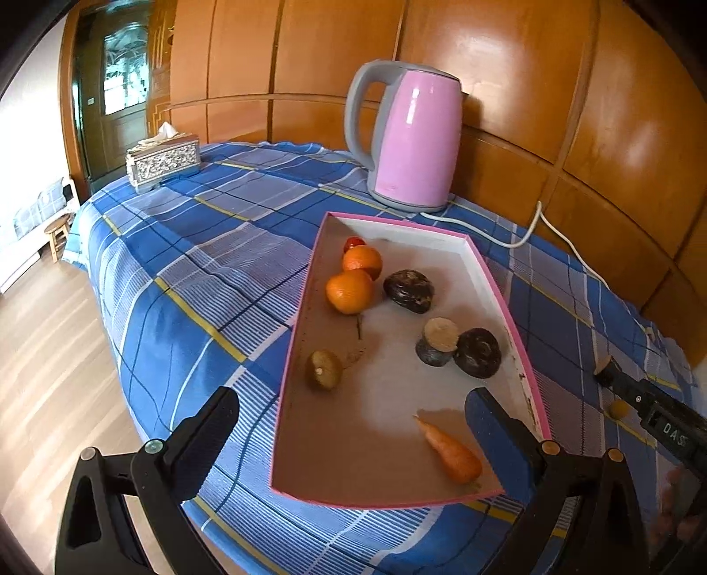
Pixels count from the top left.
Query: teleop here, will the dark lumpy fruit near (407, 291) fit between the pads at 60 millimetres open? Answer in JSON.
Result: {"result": true}
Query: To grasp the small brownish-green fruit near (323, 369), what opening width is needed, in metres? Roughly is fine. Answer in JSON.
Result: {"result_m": 0.03}
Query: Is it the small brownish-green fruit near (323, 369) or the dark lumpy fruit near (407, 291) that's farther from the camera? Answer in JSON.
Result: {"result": "dark lumpy fruit"}
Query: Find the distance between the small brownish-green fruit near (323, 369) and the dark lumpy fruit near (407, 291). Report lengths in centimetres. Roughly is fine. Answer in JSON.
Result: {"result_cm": 11}
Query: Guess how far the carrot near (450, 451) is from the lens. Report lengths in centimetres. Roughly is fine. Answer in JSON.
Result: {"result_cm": 15}
